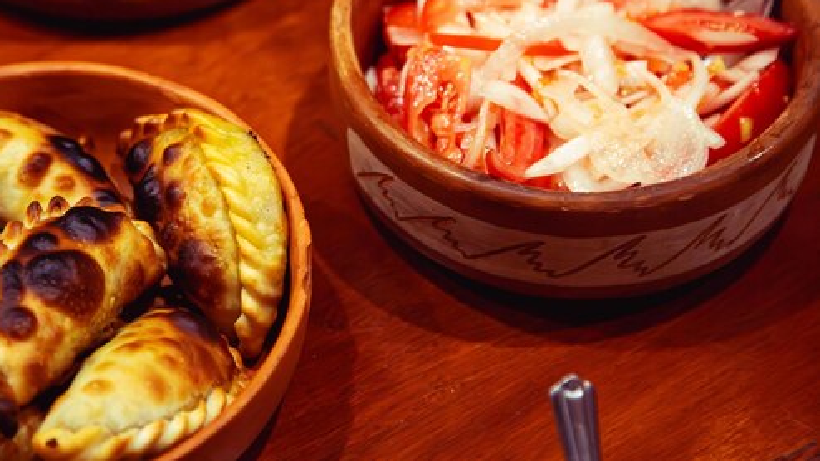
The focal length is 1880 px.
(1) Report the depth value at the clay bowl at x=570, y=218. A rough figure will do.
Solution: About 60 cm.
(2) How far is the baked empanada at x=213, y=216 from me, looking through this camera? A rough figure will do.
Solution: 60 cm from the camera.
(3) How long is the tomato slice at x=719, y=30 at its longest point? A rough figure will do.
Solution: Roughly 5 cm at its longest.
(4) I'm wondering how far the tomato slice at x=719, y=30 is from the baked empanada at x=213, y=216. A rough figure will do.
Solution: approx 20 cm
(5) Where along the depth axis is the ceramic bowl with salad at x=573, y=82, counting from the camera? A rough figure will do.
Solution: Roughly 66 cm.
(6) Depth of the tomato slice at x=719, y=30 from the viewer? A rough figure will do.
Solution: About 68 cm.
